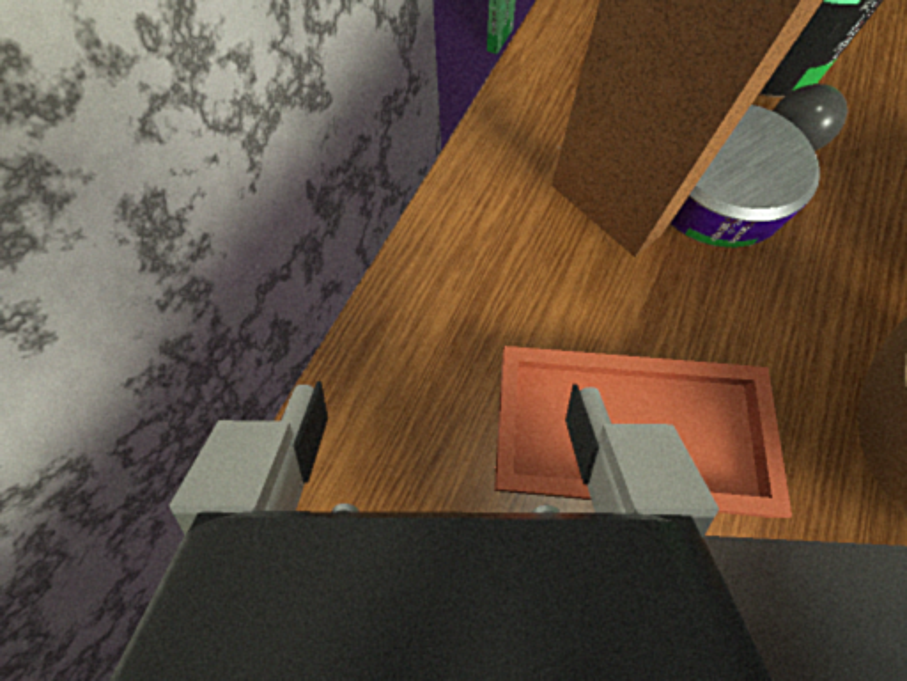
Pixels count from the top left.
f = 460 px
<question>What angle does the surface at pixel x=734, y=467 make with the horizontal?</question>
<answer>~0°</answer>
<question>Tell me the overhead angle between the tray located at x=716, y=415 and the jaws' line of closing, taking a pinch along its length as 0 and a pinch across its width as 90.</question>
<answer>~5°</answer>
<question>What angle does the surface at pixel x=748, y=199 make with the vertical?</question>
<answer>~89°</answer>
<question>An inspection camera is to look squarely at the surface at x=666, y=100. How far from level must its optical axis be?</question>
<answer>~0°</answer>
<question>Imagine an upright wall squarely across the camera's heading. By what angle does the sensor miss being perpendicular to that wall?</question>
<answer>~21°</answer>
